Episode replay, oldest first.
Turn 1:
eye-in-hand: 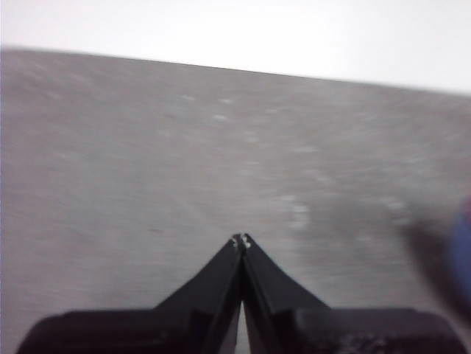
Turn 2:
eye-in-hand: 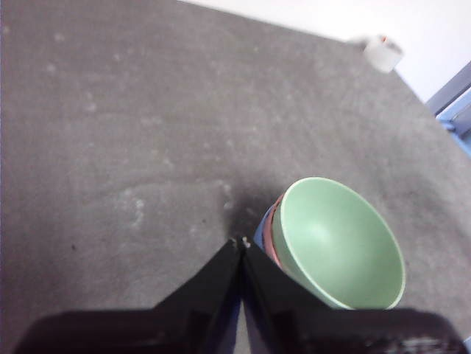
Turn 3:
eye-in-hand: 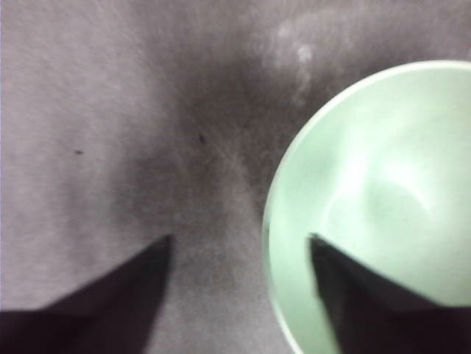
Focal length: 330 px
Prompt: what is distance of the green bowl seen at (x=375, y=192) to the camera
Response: Close to 8.0 in.

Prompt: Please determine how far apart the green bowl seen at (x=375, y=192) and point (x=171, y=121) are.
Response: Close to 5.3 in.

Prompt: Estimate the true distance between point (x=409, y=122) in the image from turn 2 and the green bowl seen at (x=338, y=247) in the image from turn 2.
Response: It comes to 23.9 in.

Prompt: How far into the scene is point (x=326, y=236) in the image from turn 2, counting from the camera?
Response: About 16.8 in.

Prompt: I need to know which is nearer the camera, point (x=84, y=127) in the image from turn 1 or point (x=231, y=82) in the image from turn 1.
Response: Point (x=84, y=127) in the image from turn 1 is closer.

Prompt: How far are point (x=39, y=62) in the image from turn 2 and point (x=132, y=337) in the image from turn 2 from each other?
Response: Looks like 20.2 in.

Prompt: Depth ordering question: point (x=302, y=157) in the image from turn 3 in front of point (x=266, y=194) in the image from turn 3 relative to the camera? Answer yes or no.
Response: yes

